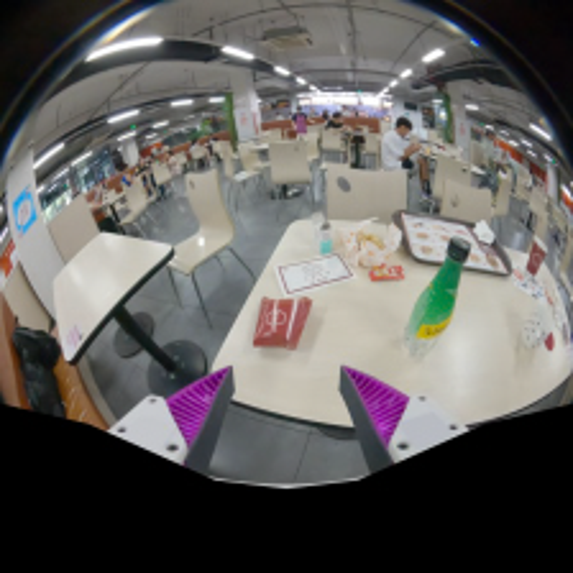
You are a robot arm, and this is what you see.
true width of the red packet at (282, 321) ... 85 mm
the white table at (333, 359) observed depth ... 352 mm
